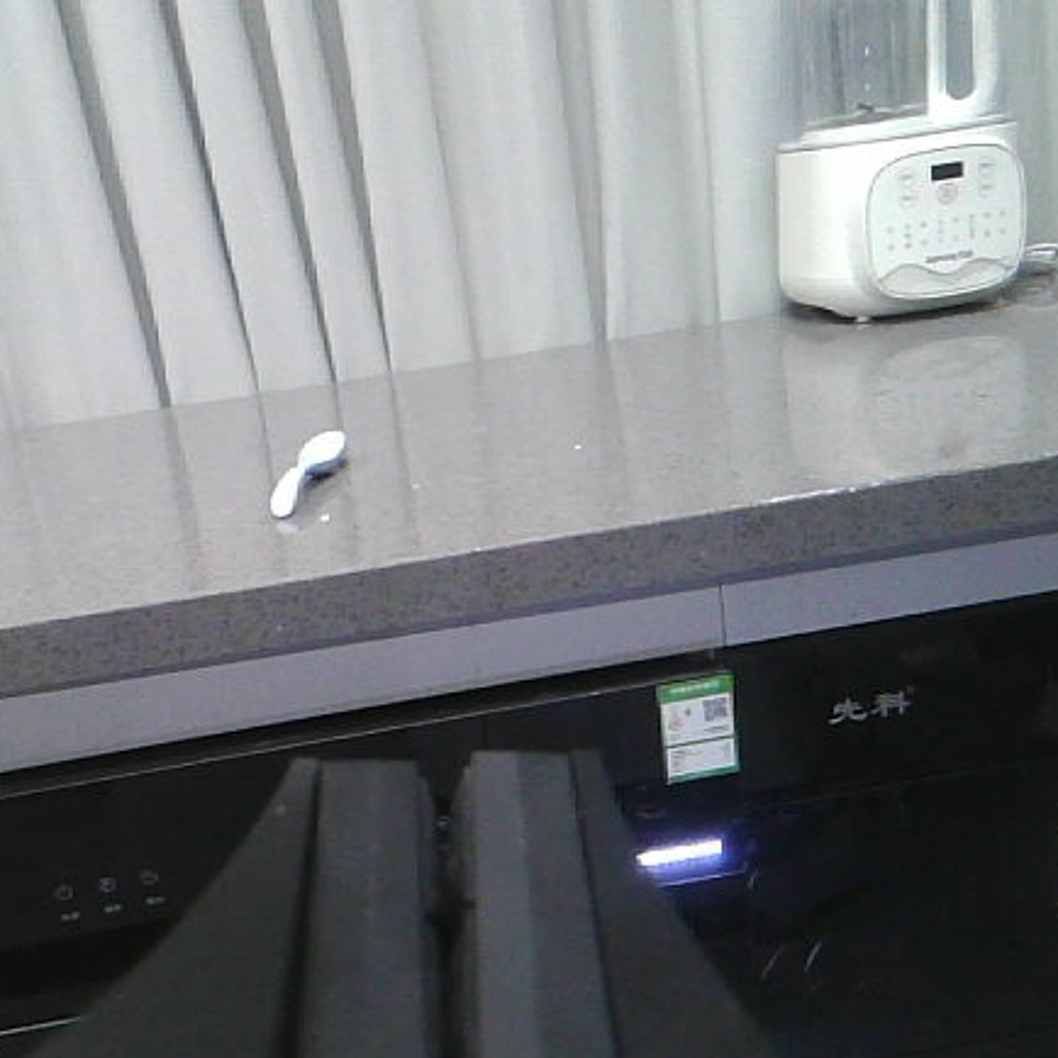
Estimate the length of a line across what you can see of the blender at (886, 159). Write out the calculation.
Actual span ≈ 21.4 cm
Endpoints: (778, 159), (1017, 159)
Apparent span = 1017 - 778 = 239 px
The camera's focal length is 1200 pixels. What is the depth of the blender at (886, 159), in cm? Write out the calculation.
Distance from the camera = focal length · actual span / apparent span = 1200 · 21.4 / 239 = 107.4 cm
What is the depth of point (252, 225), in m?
1.24
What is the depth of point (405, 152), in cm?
123.3
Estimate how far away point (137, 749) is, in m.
0.71
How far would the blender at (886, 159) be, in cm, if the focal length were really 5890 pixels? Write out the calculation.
Distance from the camera = focal length · actual span / apparent span = 5890 · 21.4 / 239 = 527.4 cm
